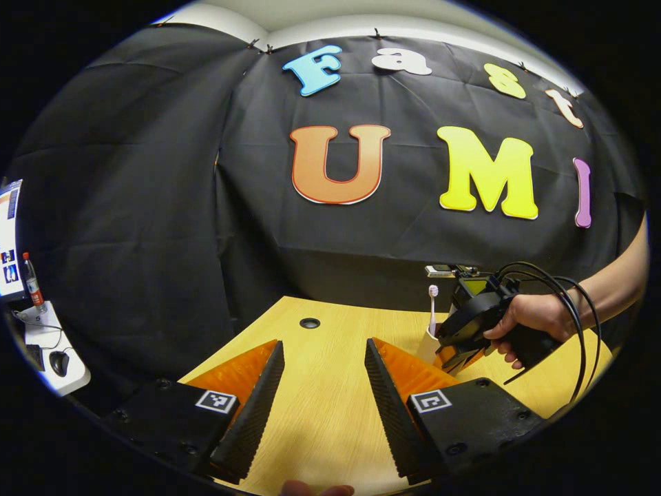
In camera coordinates, the spot at <416, 278> has a depth of 57.8 centimeters.
In camera coordinates, the spot at <376, 110> has a depth of 55.0 centimeters.
In camera coordinates, the spot at <305, 159> has a depth of 59.7 centimeters.
